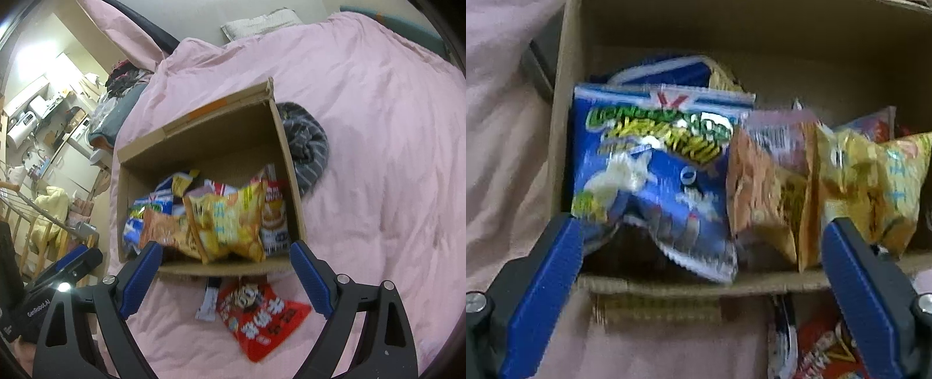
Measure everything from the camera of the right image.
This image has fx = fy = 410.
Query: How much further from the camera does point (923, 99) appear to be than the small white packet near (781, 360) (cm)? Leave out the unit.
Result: 5.0
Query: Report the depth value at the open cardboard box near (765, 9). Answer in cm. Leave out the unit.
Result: 25.7
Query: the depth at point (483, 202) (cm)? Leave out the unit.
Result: 27.2
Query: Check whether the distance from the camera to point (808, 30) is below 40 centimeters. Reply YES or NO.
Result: YES
